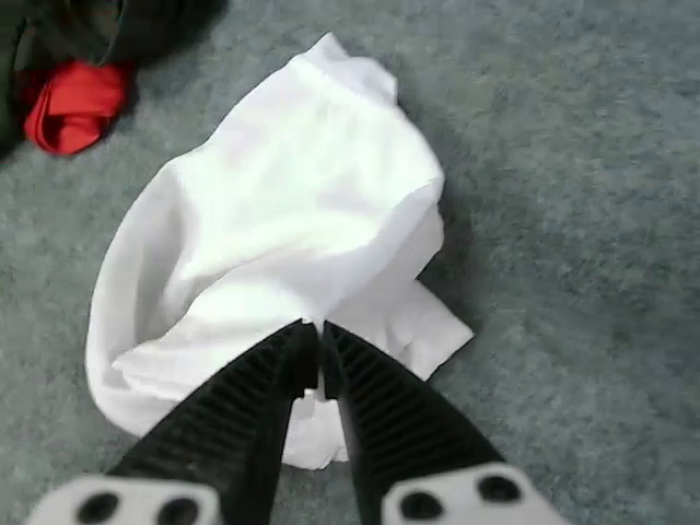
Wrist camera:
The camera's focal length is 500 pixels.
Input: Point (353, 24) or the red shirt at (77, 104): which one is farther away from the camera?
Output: The red shirt at (77, 104).
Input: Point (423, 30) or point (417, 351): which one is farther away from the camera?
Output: Point (423, 30).
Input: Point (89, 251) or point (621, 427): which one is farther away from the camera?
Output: Point (89, 251).
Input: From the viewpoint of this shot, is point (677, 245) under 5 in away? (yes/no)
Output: No.
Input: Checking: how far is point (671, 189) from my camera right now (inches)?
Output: About 8.1 in.
